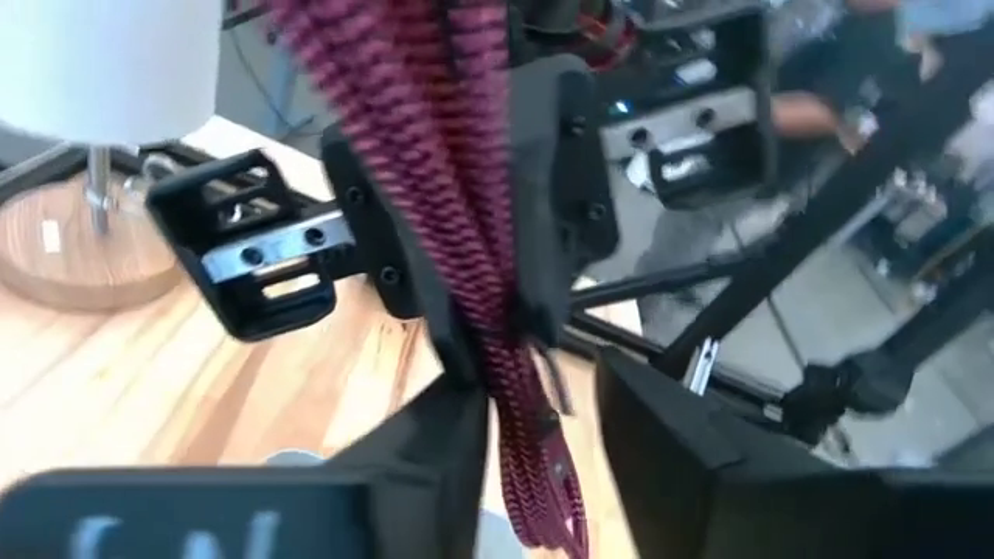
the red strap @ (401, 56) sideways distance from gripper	Left 2.3 cm.
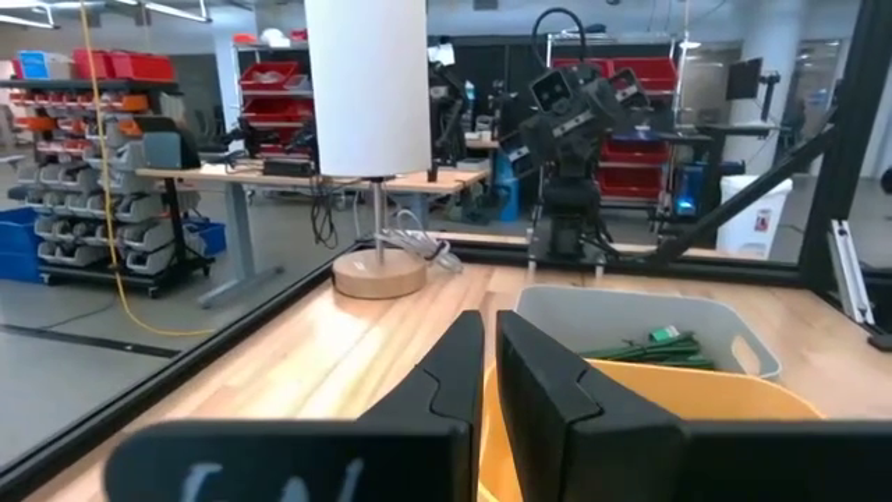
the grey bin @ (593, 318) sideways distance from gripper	Right 13.4 cm.
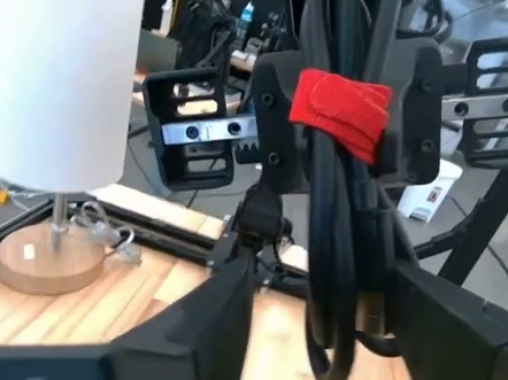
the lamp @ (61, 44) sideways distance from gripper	Left 24.9 cm.
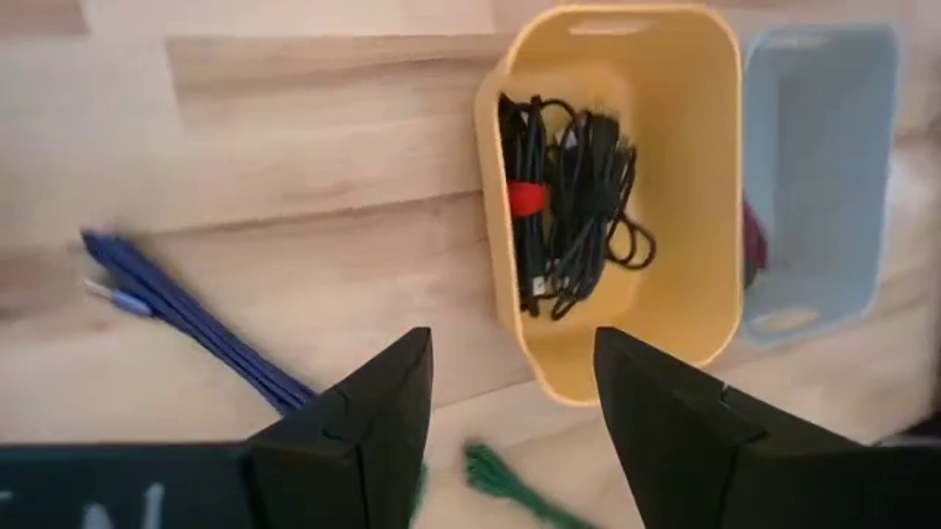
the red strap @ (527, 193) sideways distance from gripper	Right 2.0 cm.
